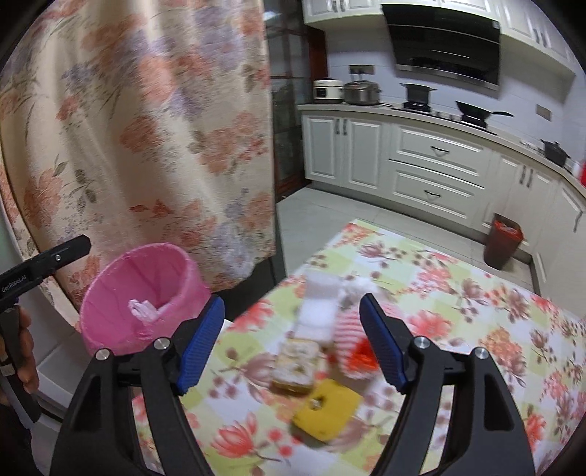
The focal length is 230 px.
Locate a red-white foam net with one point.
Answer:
[352,344]

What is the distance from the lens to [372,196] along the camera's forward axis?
1.74m

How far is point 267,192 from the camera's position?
25.53 inches

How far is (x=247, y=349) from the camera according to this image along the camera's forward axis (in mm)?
287

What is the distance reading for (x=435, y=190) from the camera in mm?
1330

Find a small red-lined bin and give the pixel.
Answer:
[502, 245]

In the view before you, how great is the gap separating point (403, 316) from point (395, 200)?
1.50 metres

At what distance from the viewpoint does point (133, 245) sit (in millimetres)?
397

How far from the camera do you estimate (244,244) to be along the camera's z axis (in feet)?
2.10

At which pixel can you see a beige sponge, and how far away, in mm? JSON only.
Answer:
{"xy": [296, 363], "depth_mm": 239}

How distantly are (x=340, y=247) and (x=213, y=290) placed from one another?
346 millimetres

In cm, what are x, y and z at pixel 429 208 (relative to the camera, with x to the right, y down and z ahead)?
(100.6, -23.5, 142.7)

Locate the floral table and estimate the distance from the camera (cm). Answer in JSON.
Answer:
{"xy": [475, 330], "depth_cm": 24.7}

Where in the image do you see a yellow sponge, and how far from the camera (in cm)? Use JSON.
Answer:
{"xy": [326, 408], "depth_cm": 18.9}

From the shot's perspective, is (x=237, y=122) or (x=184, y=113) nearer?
(x=184, y=113)

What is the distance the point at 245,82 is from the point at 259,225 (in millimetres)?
410

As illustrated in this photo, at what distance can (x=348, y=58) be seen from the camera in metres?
1.59

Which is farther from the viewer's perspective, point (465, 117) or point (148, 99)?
point (465, 117)

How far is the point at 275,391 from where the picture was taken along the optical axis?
0.23 metres

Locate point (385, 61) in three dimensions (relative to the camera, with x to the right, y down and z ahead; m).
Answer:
(0.835, -1.596, 1.399)

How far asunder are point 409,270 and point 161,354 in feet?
1.33
